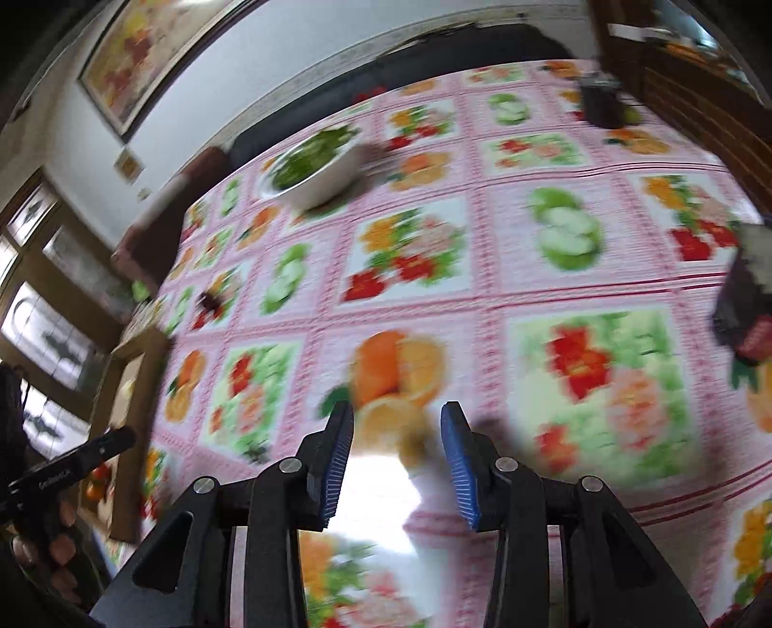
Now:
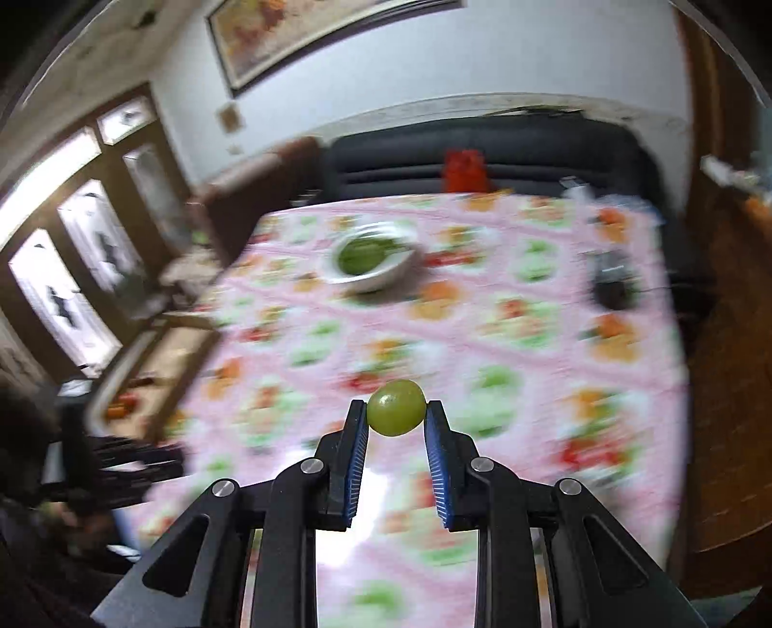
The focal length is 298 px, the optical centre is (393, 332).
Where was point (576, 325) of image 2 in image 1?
[591, 139]
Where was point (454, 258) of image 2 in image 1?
[418, 133]
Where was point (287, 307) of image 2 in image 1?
[236, 267]
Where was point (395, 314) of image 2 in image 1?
[379, 196]
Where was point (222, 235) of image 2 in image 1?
[153, 272]
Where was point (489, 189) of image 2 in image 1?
hidden
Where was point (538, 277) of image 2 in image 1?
[523, 117]
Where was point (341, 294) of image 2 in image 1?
[297, 219]
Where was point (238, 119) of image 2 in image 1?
[136, 162]
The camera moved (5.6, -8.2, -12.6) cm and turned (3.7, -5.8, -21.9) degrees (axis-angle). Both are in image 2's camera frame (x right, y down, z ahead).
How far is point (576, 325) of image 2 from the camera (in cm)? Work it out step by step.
Match in image 1: (591, 139)
Lens distortion: too large to triangulate
Depth ≈ 31.3 cm
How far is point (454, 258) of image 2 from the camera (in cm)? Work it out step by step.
Match in image 1: (418, 133)
Lens distortion: too large to triangulate
Depth ≈ 45.4 cm
